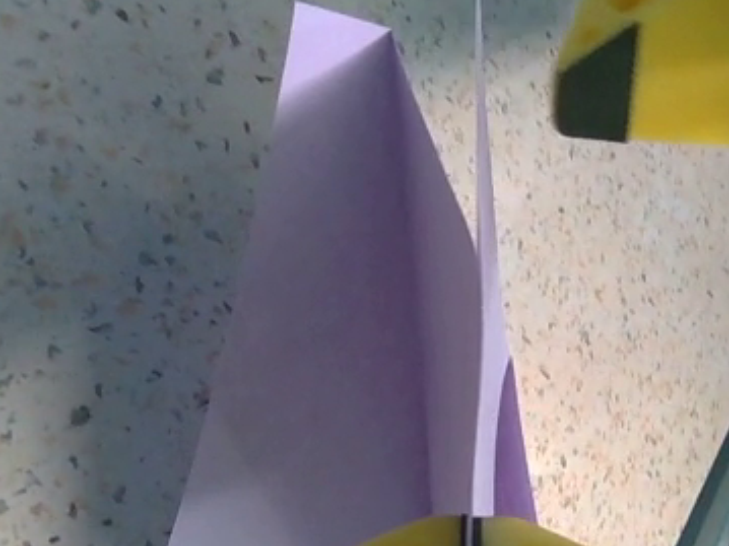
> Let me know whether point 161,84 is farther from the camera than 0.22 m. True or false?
False
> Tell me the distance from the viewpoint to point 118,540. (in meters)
0.147 m
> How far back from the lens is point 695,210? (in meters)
0.323 m
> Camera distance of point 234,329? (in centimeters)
16.6 cm
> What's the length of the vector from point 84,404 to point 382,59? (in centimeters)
10.4 cm
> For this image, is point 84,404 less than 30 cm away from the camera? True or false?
True
